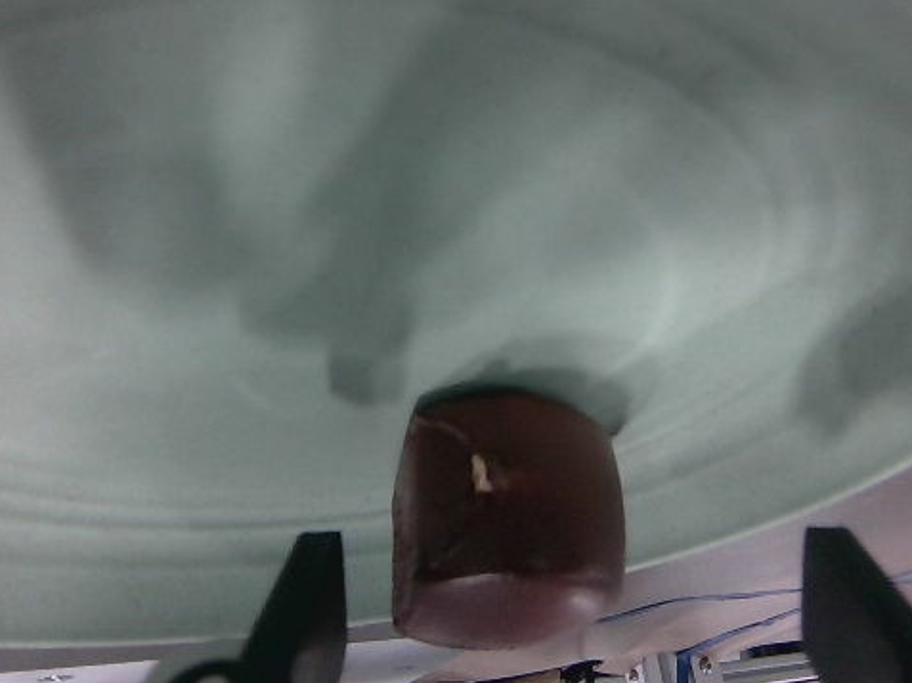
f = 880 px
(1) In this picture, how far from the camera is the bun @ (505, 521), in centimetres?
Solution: Approximately 13.8 centimetres.
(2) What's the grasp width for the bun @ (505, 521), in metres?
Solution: Best guess: 0.040 metres.
